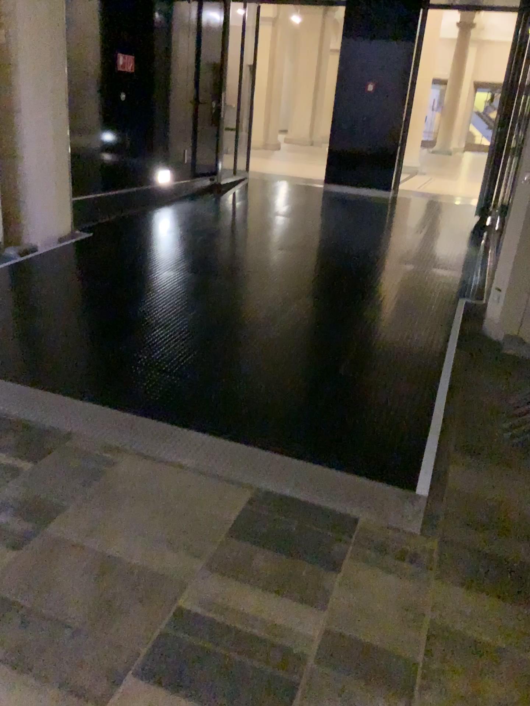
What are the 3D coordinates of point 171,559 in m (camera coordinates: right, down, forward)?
(-0.32, 0.75, 2.06)

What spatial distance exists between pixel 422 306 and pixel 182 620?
3.42m

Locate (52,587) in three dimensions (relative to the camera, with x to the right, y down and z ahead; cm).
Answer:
(-68, 78, 190)

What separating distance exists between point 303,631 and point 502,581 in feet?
2.56

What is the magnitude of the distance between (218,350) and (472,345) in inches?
77.4

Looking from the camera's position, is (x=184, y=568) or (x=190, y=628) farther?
(x=184, y=568)

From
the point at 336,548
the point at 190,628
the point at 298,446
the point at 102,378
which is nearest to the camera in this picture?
the point at 190,628

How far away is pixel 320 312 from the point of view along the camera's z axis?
4.28m

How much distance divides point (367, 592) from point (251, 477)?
74cm

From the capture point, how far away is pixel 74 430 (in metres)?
2.79

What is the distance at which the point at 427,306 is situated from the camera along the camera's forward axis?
15.3 feet

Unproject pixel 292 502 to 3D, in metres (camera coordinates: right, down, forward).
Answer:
(0.12, 0.64, 2.41)

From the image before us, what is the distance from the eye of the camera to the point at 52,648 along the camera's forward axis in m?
1.69

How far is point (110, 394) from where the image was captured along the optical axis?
3.11 meters

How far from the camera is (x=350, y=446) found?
2.81 meters

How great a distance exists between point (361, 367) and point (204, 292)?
1.44 m

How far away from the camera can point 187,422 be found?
292 centimetres

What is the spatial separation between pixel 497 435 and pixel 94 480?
2033 mm

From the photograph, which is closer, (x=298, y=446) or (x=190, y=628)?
(x=190, y=628)

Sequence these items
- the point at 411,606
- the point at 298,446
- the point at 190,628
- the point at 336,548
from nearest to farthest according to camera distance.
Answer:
the point at 190,628 → the point at 411,606 → the point at 336,548 → the point at 298,446

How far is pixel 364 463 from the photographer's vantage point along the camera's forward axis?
2695 mm

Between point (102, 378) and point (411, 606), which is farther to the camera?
point (102, 378)

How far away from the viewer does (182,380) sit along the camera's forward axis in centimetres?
328
